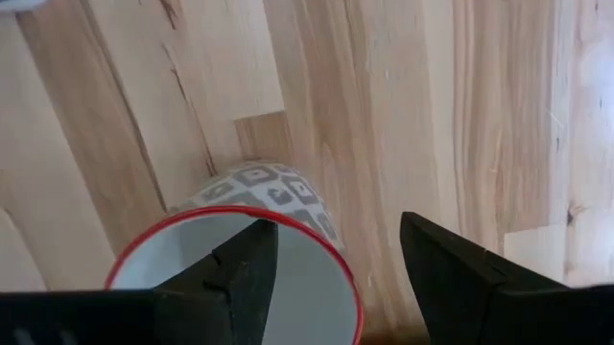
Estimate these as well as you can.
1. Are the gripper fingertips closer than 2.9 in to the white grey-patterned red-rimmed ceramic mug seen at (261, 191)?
Yes
